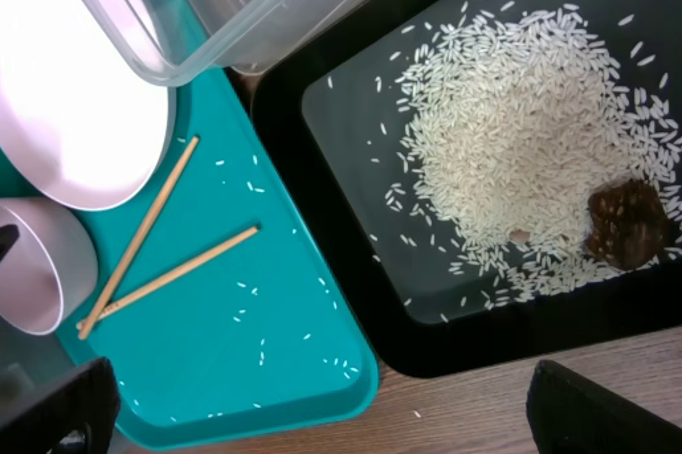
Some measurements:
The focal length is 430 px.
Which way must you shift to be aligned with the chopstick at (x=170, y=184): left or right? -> left
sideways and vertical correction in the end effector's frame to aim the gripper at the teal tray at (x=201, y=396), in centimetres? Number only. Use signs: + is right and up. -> [-10.5, -22.1]
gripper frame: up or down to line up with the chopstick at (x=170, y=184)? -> down
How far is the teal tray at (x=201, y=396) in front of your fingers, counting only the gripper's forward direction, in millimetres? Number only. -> 206
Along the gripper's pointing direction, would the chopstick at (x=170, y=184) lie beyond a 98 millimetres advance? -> Yes.
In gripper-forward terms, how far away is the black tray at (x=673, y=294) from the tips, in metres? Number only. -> 0.105
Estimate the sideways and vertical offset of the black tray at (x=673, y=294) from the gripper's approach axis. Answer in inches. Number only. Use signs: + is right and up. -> [+6.8, -1.8]
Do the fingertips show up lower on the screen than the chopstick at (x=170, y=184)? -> Yes.
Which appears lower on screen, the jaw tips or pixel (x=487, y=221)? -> The jaw tips.
